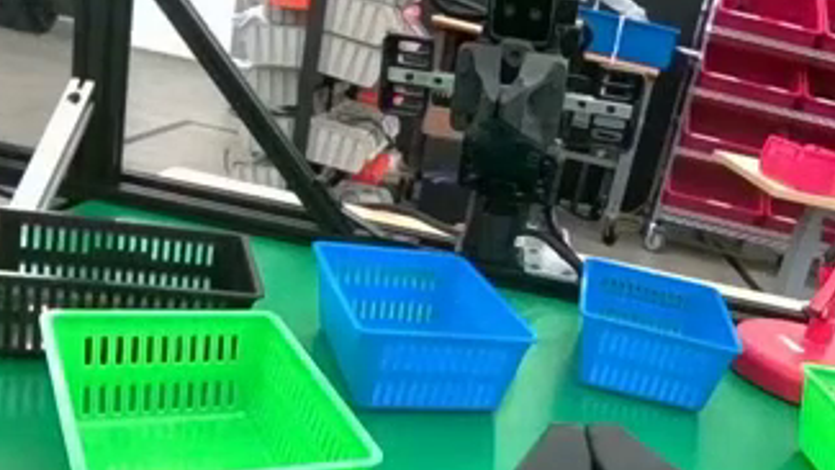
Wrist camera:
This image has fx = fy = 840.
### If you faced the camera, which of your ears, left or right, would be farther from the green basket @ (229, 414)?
left

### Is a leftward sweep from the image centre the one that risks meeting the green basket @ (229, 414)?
yes

